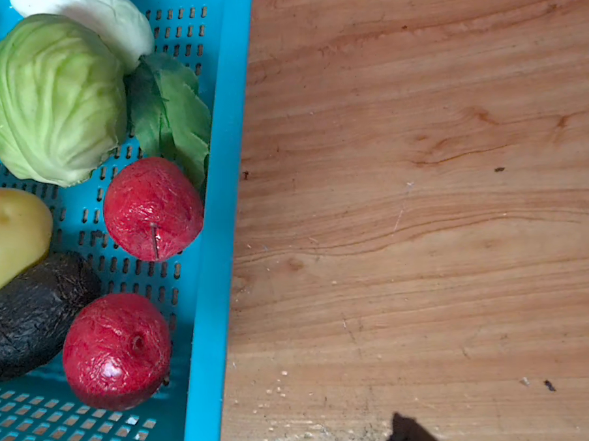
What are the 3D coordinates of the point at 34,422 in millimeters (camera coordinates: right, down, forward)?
(-143, 106, 222)

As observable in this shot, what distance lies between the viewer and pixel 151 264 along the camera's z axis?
0.931 ft

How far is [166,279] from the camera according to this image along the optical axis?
0.279 m

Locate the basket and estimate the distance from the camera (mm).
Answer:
[218,154], 187 mm

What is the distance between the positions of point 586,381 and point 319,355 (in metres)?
0.129

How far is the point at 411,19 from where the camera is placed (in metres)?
0.317

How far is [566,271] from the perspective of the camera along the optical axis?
28.5 cm

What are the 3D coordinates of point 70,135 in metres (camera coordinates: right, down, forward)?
(-0.128, -0.046, 0.228)

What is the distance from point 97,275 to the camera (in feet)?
0.862

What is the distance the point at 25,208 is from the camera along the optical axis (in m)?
0.250

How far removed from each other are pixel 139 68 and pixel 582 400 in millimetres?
305

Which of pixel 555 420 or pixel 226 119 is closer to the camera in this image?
pixel 226 119

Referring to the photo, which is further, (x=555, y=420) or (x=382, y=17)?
(x=382, y=17)

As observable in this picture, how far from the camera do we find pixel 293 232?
0.288 metres

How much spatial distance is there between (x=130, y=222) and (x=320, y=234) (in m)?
0.119

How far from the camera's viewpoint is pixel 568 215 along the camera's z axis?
291 mm

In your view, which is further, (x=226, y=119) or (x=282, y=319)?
(x=282, y=319)
